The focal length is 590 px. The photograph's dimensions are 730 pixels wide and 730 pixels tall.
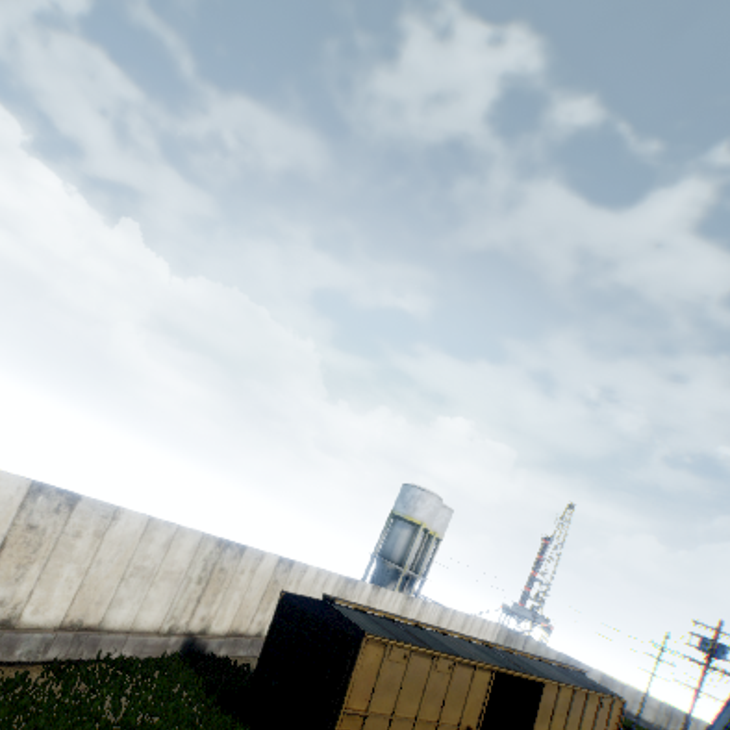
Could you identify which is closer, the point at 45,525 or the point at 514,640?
the point at 45,525

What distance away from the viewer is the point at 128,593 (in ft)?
43.8

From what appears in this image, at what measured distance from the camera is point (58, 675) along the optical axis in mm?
11144

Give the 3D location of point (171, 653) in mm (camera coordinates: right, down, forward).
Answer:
(-5412, 8163, 15134)

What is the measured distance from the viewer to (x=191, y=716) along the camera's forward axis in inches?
489

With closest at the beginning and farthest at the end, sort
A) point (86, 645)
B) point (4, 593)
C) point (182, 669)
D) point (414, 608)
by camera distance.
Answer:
1. point (4, 593)
2. point (86, 645)
3. point (182, 669)
4. point (414, 608)

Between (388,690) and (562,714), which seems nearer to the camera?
(388,690)

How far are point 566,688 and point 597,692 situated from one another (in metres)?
1.92

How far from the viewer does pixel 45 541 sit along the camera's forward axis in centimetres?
1082

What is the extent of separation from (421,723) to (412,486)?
43680 mm

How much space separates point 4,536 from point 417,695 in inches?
396

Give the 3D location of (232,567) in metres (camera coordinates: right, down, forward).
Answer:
(-4.12, 6.39, 17.24)

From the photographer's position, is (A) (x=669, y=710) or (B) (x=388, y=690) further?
(A) (x=669, y=710)

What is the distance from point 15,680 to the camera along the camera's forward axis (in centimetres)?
991

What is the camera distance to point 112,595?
12.8m

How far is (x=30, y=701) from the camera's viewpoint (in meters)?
9.49

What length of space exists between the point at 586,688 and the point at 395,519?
38.9 meters

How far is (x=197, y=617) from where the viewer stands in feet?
53.1

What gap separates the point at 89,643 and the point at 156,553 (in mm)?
2574

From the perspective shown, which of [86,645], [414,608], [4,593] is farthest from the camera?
[414,608]

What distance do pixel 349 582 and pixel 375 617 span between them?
39.8 ft

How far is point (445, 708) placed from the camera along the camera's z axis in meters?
14.4

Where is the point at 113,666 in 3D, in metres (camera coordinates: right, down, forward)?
(-6.15, 7.48, 13.05)
